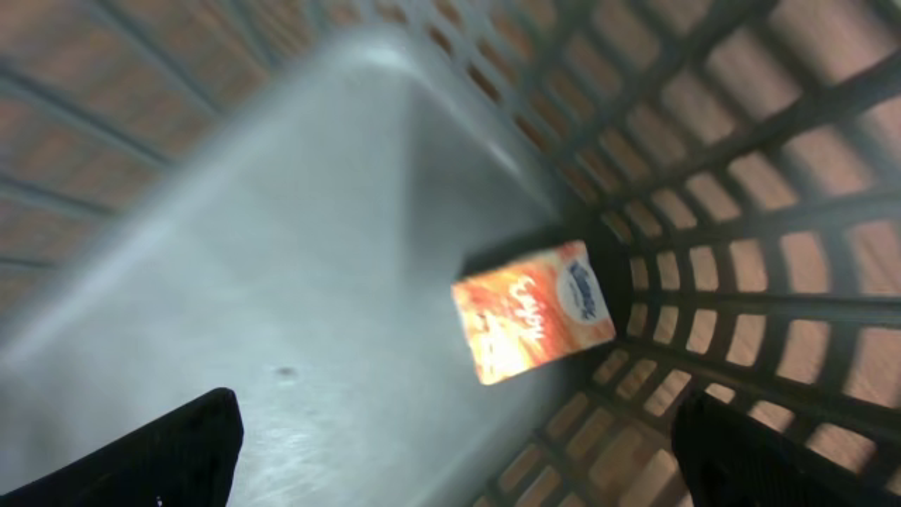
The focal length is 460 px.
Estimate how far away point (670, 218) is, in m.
0.201
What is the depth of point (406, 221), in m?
0.249
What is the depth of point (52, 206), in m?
0.184
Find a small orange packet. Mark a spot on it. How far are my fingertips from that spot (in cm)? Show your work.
Where the fingertips would meet: pixel (449, 415), depth ≈ 9.5 cm
Small orange packet: pixel (532, 310), depth ≈ 22.5 cm
Ahead = object depth − fingertip depth = 22.5 − 9.5 = 13.0 cm
Right of the fingertips ≈ 4.0 cm
Down from the fingertips ≈ -0.6 cm
Straight-line distance = √(ahead² + right² + down²) = √(13.0² + 4.0² + (-0.6)²) = 13.6 cm
